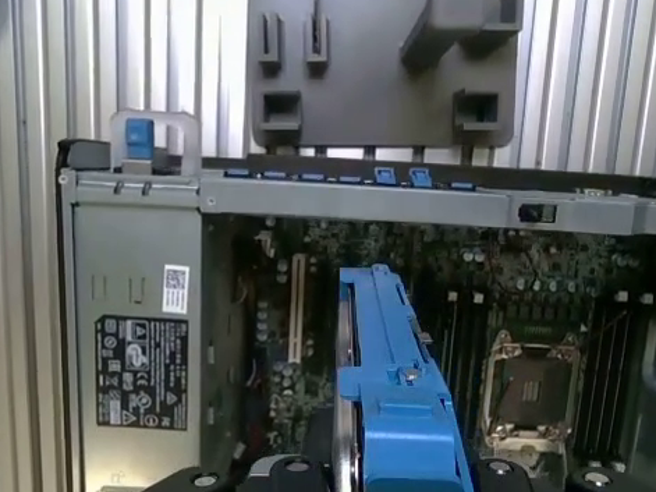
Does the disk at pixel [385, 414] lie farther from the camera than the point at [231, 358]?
no

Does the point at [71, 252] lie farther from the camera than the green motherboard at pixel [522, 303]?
no

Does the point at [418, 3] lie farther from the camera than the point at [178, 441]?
yes

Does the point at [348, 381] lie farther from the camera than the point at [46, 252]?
no

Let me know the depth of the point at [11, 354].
47.1 cm

